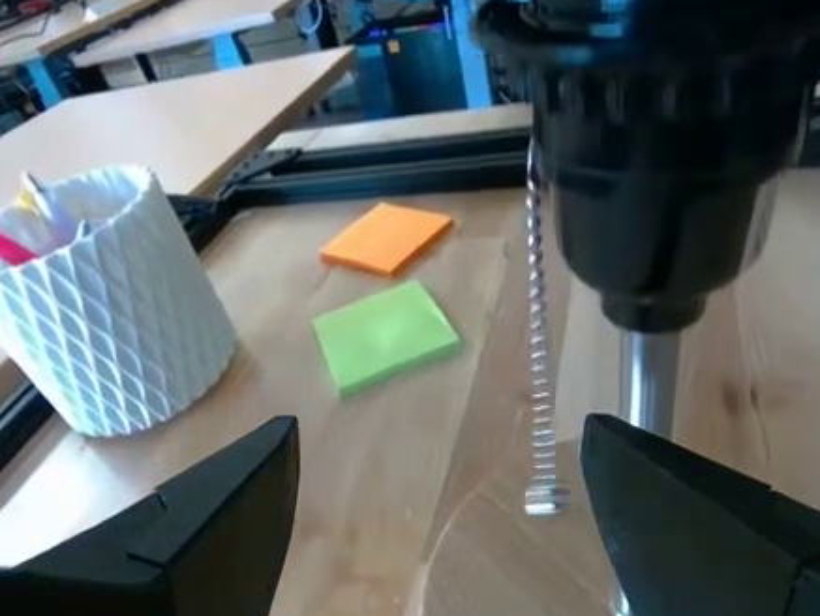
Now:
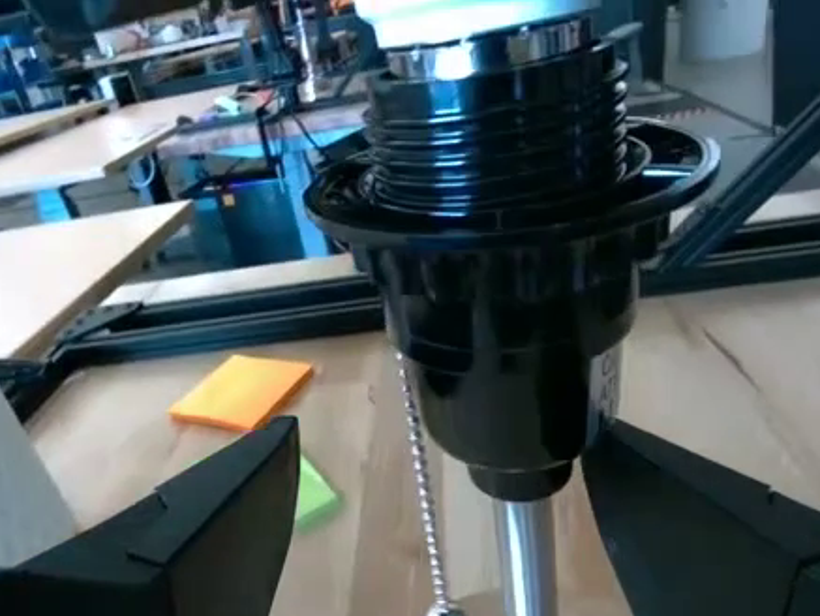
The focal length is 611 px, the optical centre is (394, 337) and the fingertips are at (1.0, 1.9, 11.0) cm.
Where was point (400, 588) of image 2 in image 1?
[507, 428]
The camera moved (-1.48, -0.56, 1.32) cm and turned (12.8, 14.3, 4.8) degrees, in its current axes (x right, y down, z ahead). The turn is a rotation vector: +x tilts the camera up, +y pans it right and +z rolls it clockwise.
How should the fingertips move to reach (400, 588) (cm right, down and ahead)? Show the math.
In image 1: (507, 428)
Lens distortion: small
With the camera's turn undone = (507, 428) rotated by (-12.8, -14.3, -4.8) degrees = (368, 569)
Disparity in x = 368 − 400 = -32 px
Pixels from centre = 368 − 394 = -26 px
Depth = (focal length × move right − pixels from centre × move ahead) ÷ disparity = (611 × (-1.48) − (-26) × 1.32) ÷ (-32) = (-904.28 − (-34.32)) ÷ (-32) = -869.96 ÷ (-32) = 27.2 cm
Right of the camera = (x − centre x) × depth ÷ focal length = (400 − 394) × 27.2 ÷ 611 = 0.3 cm
Down from the camera = (y − centre y) × depth ÷ focal length = (588 − 337) × 27.2 ÷ 611 = 11.2 cm
From the fingertips = (right, down, depth) − fingertips = (0.3, 11.2, 27.2) − (1.0, 1.9, 11.0) = (-0.7, 9.3, 16.2) cm
Between the fingers? no
